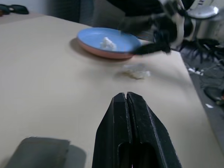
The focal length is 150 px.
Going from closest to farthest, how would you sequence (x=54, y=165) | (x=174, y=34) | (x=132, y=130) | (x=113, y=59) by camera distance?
(x=132, y=130) → (x=54, y=165) → (x=174, y=34) → (x=113, y=59)

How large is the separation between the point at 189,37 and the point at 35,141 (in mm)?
329

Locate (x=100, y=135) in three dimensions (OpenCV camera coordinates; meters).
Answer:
(-0.005, 0.023, 0.063)

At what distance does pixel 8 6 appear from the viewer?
1.979 feet

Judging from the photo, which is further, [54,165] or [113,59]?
[113,59]

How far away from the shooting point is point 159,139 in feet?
0.197

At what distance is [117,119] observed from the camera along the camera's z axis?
66 millimetres

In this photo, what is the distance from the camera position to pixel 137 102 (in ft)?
0.257

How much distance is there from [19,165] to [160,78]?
317 millimetres

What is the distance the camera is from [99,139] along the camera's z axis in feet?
0.204

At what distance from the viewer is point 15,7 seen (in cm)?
62.1

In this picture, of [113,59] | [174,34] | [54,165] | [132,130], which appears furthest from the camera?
[113,59]

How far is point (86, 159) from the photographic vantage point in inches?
6.30

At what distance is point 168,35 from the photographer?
286mm

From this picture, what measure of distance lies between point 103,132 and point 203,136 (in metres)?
0.227

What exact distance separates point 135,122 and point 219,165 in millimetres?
201

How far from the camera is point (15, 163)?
117 mm

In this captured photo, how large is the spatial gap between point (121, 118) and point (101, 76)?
25.1cm

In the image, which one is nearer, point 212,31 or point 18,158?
point 18,158

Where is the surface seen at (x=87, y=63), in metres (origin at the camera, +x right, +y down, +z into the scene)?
(-0.058, -0.049, 0.353)

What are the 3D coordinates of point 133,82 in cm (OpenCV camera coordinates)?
(4.6, -0.3, 31.7)

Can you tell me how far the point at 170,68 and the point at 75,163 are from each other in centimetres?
36.8

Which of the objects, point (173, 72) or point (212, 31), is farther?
point (173, 72)
